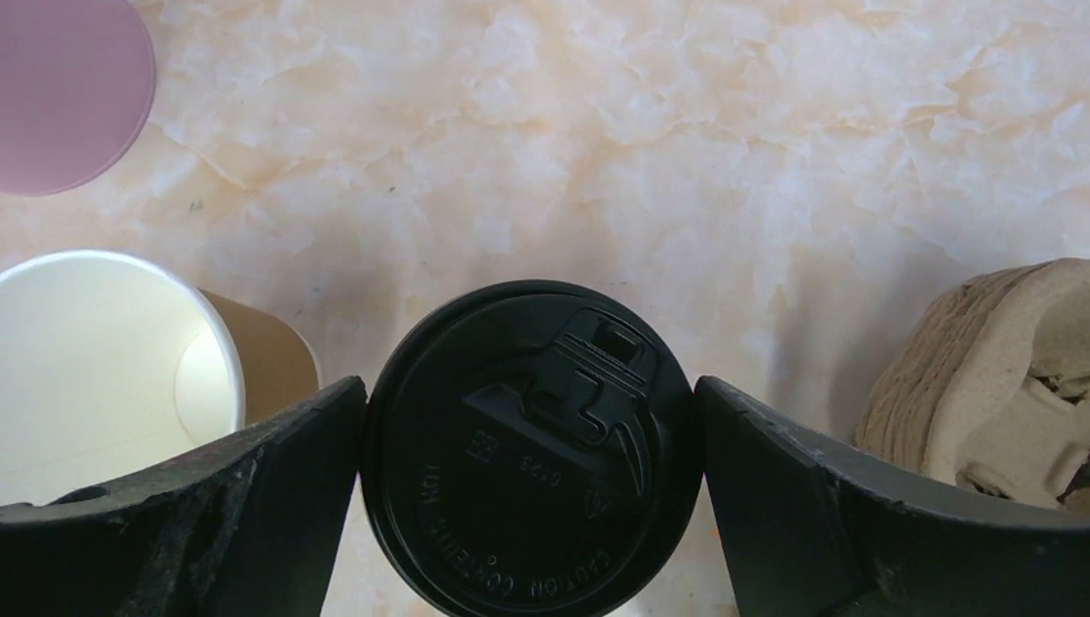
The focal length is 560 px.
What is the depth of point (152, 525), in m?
0.064
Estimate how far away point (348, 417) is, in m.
0.130
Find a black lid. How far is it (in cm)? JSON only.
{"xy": [531, 465], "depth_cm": 12.5}
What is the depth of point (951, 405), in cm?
16.0
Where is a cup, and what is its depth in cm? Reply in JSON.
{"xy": [145, 365], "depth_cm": 21.5}
